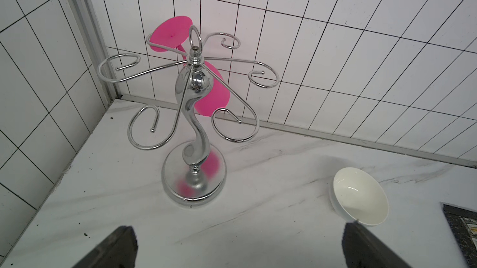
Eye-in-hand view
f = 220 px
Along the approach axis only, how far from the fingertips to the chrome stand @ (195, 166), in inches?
Around 11.4 inches
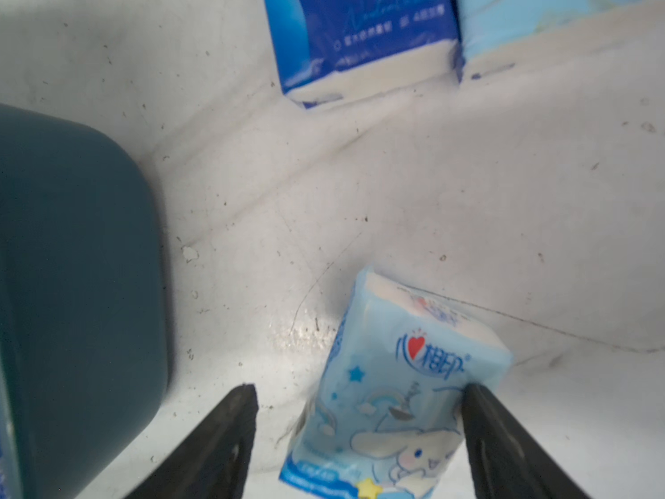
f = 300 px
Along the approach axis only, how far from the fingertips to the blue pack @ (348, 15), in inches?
Around 1.3 inches
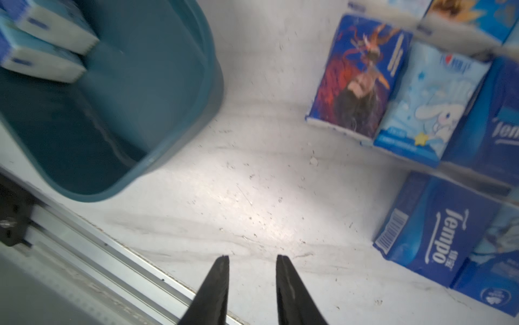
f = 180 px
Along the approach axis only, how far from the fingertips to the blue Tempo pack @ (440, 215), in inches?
Around 1.8 inches
